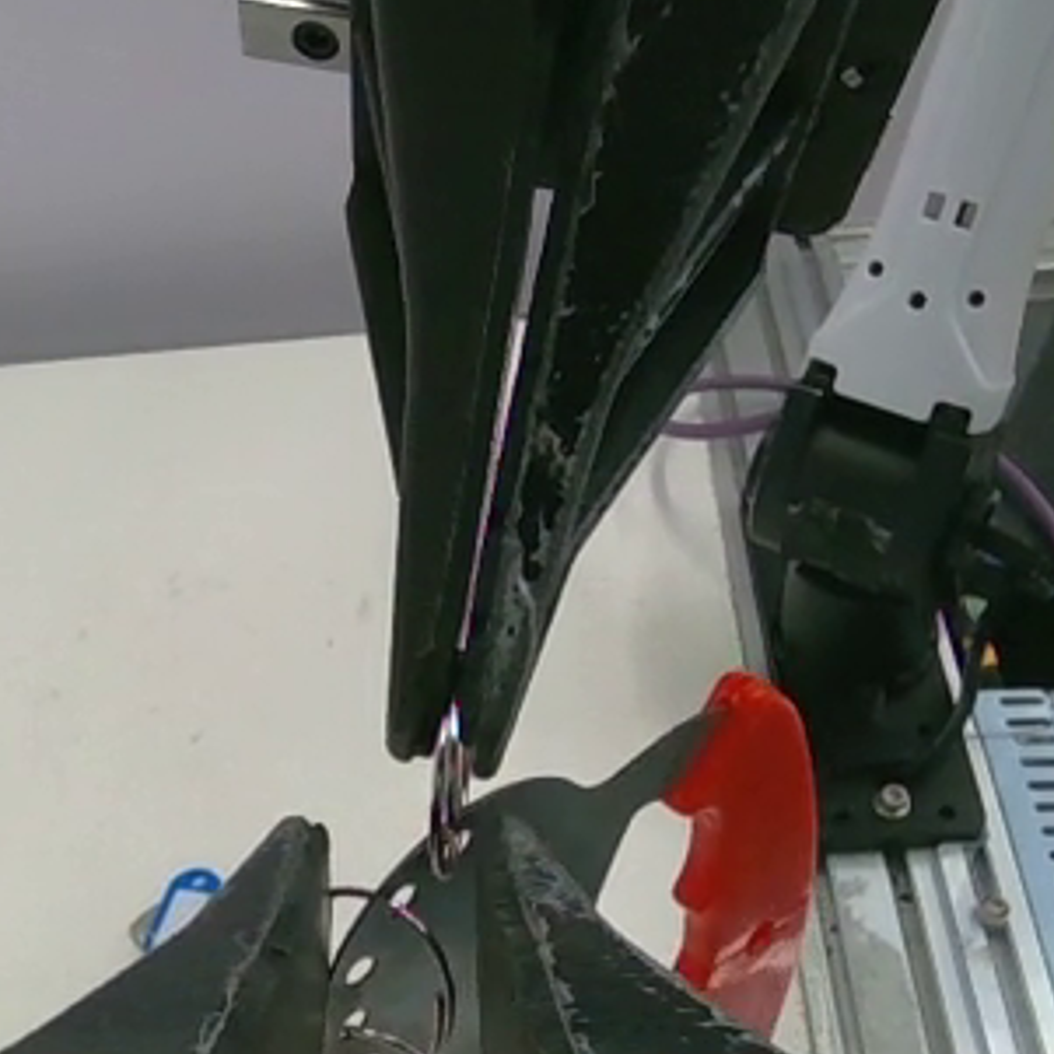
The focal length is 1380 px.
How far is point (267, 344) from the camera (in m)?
0.76
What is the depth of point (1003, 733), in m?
0.56
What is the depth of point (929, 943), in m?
0.51
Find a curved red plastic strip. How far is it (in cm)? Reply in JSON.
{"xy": [744, 789], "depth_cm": 19.2}
